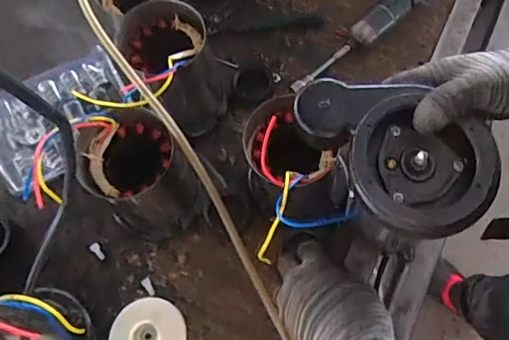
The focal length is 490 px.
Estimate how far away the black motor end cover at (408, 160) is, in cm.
39.6
